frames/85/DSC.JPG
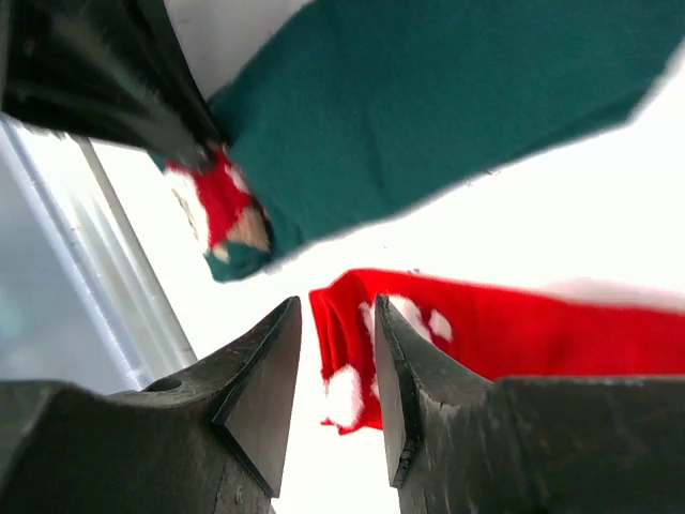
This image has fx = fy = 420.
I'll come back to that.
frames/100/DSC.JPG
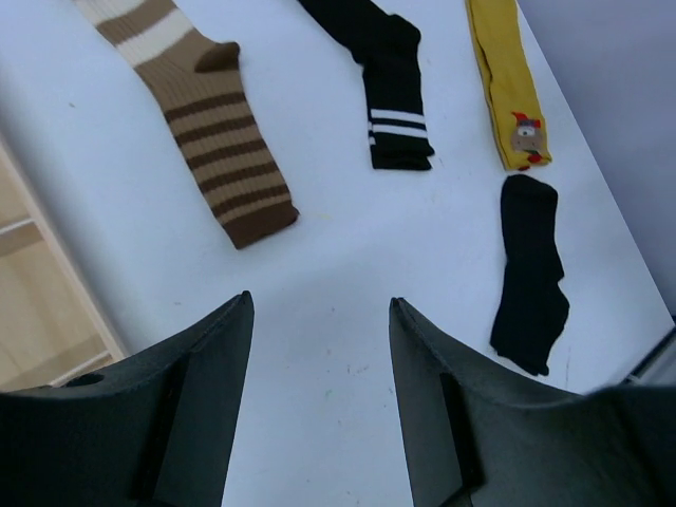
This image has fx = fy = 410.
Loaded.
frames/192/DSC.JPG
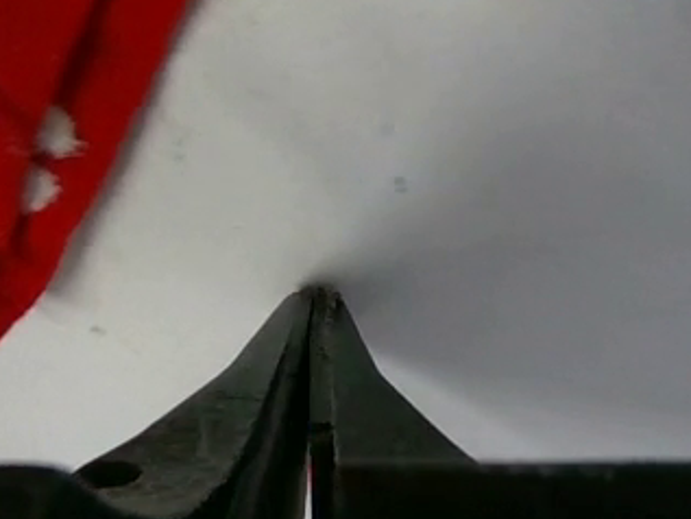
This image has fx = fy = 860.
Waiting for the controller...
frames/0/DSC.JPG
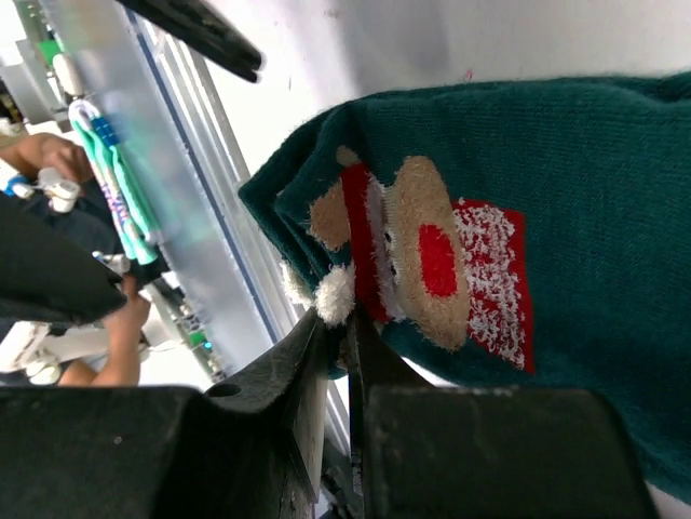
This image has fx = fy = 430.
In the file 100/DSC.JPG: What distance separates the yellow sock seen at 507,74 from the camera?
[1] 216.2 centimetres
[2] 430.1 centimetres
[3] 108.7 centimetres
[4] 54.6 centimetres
4
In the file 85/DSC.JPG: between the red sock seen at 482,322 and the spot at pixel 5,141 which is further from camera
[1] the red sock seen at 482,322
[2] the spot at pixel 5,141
2
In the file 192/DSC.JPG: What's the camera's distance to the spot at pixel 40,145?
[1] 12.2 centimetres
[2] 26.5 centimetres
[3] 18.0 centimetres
1
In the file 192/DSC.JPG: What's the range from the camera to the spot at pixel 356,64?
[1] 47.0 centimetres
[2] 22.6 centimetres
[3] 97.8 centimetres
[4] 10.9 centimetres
4
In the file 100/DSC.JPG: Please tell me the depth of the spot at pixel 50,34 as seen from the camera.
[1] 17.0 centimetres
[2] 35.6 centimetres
2
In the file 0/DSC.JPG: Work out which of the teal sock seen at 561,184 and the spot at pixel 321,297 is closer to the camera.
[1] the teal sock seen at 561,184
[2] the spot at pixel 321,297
1
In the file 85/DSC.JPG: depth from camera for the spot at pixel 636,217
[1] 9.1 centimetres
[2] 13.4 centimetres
2
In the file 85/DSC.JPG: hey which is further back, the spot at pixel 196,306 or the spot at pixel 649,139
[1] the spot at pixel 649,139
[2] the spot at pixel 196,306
2
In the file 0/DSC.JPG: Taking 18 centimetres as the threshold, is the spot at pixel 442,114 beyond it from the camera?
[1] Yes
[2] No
2
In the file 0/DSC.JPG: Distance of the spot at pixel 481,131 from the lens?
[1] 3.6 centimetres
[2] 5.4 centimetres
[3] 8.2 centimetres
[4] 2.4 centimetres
3
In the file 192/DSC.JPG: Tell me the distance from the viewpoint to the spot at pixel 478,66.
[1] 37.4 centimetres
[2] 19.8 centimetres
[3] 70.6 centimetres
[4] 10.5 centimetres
4
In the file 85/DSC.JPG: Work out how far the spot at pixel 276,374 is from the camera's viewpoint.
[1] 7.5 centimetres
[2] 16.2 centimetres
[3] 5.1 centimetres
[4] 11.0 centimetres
4
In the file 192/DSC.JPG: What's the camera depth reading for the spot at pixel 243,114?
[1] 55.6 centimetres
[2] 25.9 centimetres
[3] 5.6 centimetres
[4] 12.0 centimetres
4
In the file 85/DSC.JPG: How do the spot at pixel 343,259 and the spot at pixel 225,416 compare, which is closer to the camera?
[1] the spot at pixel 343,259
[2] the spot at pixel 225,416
2
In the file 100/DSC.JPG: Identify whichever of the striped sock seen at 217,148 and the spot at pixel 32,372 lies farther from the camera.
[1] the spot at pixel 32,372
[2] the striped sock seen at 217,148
2
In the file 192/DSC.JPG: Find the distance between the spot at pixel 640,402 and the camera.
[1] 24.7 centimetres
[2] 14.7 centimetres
2
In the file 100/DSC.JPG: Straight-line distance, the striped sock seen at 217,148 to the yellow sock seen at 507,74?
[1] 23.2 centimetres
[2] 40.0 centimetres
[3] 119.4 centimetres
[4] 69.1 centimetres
2
